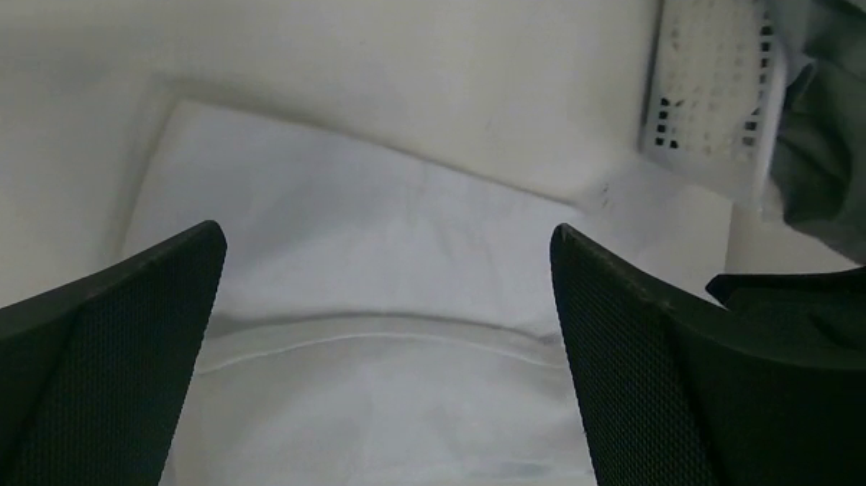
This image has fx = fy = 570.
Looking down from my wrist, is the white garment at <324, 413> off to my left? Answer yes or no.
Yes.

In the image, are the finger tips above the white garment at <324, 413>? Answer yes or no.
Yes.

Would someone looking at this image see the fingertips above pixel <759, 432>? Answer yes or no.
Yes.

